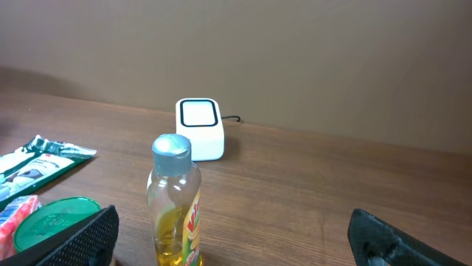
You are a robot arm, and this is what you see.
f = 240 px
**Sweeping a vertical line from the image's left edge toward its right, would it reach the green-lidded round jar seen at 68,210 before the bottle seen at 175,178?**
yes

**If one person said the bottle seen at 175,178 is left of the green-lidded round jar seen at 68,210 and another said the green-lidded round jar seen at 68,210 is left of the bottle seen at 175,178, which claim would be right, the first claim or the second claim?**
the second claim

